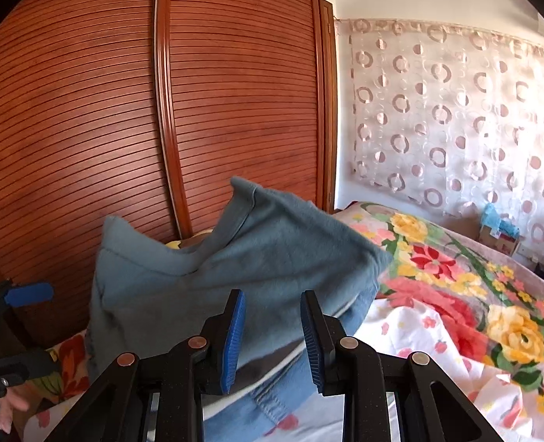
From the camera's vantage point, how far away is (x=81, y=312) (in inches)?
22.32

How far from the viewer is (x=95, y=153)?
20.52 inches

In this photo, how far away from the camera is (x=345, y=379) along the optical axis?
0.065 m

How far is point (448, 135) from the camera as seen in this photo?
1.397 meters

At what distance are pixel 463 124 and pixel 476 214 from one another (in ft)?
2.037

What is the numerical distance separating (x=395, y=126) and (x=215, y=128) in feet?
4.869

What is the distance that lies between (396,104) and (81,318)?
2144 mm

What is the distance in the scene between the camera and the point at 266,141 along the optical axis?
3.176 feet

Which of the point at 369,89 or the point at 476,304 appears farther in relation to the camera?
the point at 369,89

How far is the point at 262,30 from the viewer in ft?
2.519

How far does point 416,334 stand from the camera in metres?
0.457

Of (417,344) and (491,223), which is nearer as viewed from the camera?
(417,344)

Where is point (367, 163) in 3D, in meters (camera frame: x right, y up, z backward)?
(0.777, 0.483, -2.007)

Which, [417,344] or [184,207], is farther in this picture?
[184,207]

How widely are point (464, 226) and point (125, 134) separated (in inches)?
77.04

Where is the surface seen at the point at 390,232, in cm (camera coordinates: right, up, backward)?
(49.9, -4.0, -102.1)

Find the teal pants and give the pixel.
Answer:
(212, 275)

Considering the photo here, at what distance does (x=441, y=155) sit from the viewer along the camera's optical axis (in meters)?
1.486
